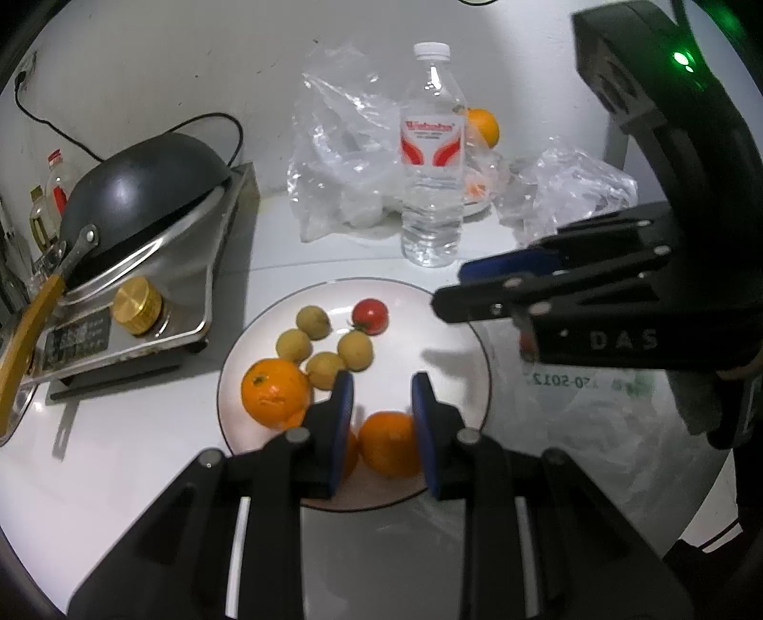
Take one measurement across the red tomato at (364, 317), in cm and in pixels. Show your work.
True size ≈ 2.8 cm
Edges: (351, 317), (388, 317)
Size in pixels = 388 - 351 = 37 px
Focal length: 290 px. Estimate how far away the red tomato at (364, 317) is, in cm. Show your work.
Depth = focal length · true size / size in pixels = 290 · 2.8 / 37 = 21.9 cm
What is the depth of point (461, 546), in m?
0.11
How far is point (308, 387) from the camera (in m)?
0.17
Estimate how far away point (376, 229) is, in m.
0.37
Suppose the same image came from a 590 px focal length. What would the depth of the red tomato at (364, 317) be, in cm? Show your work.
Depth = focal length · true size / size in pixels = 590 · 2.8 / 37 = 44.6 cm
